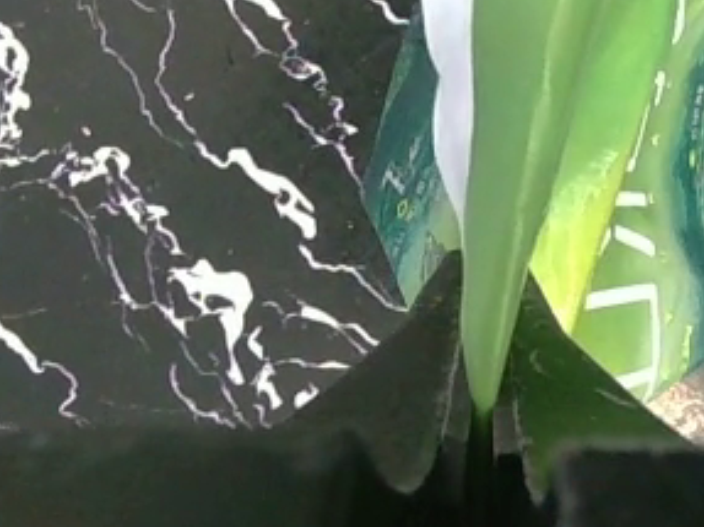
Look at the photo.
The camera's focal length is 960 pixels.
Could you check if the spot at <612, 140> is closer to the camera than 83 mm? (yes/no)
No
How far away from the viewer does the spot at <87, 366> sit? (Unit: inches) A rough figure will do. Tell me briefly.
The spot at <87, 366> lies at roughly 18 in from the camera.
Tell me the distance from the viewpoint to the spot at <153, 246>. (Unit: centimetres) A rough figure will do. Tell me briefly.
From where the picture was taken, the spot at <153, 246> is about 45 cm away.
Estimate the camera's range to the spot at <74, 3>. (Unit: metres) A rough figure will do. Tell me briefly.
The depth of the spot at <74, 3> is 0.44 m.
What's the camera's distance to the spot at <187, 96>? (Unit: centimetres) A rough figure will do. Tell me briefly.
From the lens, the spot at <187, 96> is about 43 cm away.
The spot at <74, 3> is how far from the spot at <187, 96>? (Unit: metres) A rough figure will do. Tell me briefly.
Straight-line distance, the spot at <187, 96> to the spot at <74, 3>: 0.07 m.
